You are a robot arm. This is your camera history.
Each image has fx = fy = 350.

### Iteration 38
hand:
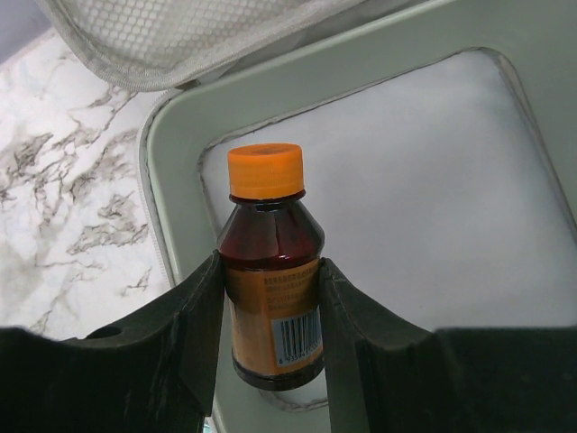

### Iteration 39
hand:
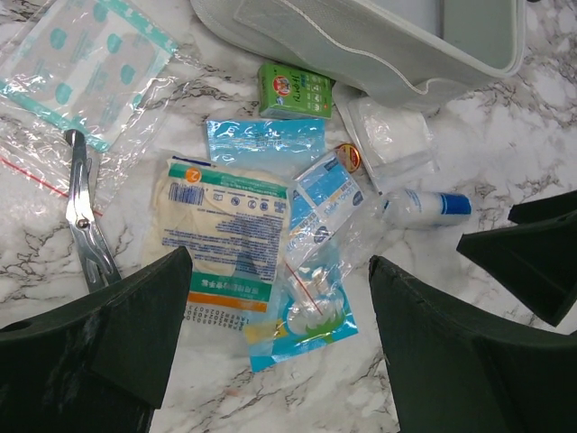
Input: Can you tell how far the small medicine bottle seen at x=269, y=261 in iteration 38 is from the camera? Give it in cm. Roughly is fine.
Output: The small medicine bottle seen at x=269, y=261 in iteration 38 sits about 12 centimeters away.
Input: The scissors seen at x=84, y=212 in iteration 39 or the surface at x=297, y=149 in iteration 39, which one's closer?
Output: The scissors seen at x=84, y=212 in iteration 39, it seems.
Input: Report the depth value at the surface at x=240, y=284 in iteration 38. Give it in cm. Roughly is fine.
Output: Maybe 13 centimeters.
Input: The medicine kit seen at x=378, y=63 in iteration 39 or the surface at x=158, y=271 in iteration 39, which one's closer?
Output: Closer: the surface at x=158, y=271 in iteration 39
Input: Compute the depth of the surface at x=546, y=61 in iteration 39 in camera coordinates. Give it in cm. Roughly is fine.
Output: Close to 47 centimeters.
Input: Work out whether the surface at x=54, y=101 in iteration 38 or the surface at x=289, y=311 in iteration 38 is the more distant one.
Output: I think the surface at x=54, y=101 in iteration 38.
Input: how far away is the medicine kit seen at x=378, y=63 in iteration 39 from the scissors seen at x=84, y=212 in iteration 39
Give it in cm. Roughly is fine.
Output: The distance is about 21 centimeters.
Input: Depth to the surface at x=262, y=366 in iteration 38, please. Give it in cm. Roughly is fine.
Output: It's 14 centimeters away.
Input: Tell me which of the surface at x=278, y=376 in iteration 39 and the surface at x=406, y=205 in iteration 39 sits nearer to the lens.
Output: It's the surface at x=278, y=376 in iteration 39.
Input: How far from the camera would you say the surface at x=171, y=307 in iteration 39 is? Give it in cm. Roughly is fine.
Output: It's roughly 13 centimeters from the lens.
